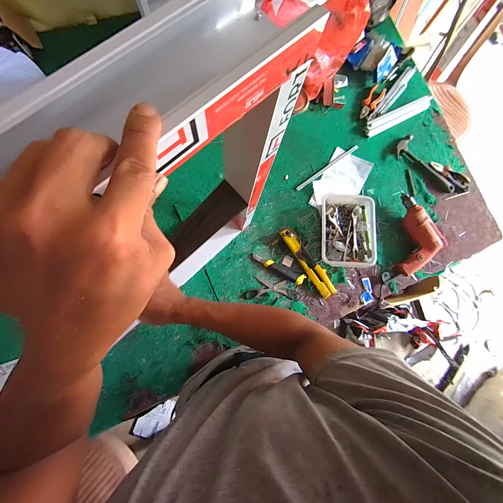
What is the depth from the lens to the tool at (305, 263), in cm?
73.4
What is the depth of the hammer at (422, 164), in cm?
84.2
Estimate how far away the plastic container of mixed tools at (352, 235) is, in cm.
76.1
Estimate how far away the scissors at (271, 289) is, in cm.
72.9
